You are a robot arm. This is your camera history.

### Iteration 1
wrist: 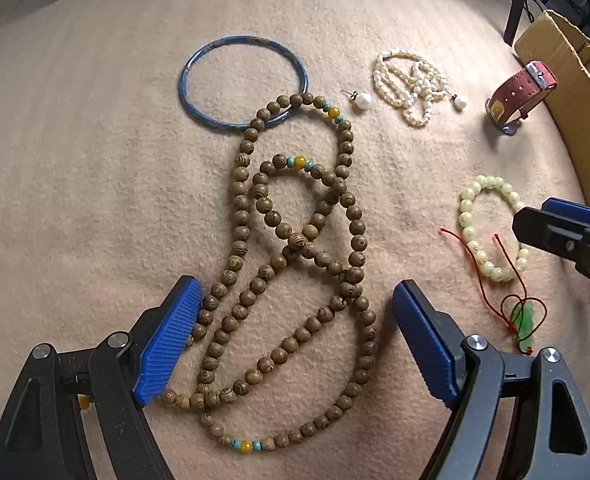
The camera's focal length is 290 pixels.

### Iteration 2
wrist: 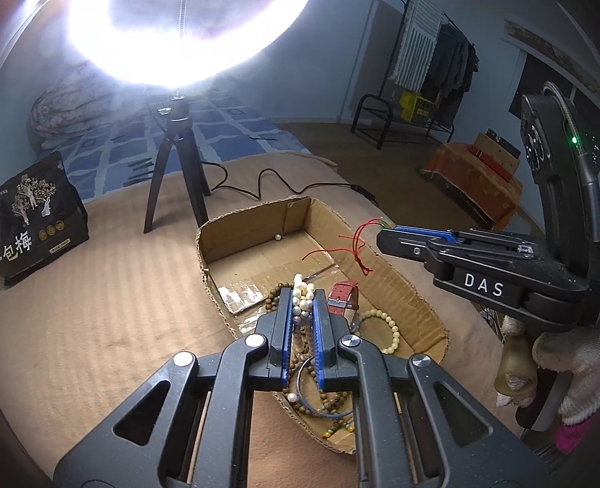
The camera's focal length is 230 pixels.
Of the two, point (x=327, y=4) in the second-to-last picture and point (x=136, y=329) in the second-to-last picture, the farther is point (x=327, y=4) in the second-to-last picture.
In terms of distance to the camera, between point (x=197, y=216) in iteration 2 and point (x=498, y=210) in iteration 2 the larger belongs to point (x=498, y=210) in iteration 2.
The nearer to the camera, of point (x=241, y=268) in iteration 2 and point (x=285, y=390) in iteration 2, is point (x=285, y=390) in iteration 2.
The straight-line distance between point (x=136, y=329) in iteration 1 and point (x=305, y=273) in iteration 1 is 2.7 inches.
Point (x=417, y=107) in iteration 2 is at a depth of 63.6 inches.
